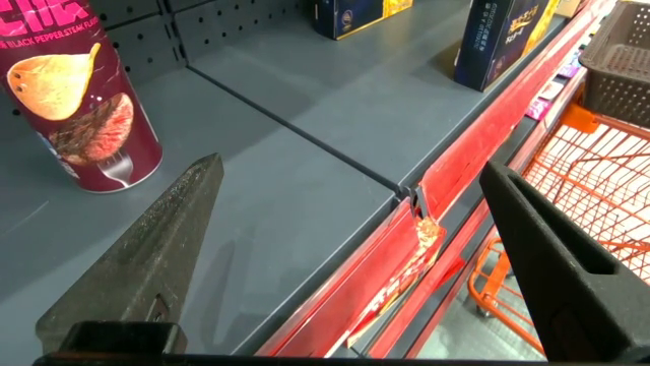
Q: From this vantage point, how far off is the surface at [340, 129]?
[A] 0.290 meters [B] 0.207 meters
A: [A]
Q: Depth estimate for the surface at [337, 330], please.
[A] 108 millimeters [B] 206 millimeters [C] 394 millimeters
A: [B]
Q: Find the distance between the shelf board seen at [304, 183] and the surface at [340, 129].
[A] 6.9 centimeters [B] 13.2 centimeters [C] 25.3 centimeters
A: [A]
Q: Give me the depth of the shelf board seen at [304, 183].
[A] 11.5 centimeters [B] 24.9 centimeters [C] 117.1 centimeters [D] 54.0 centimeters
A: [B]
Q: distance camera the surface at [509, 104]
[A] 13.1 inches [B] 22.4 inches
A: [A]
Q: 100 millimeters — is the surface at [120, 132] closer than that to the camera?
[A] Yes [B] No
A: [B]
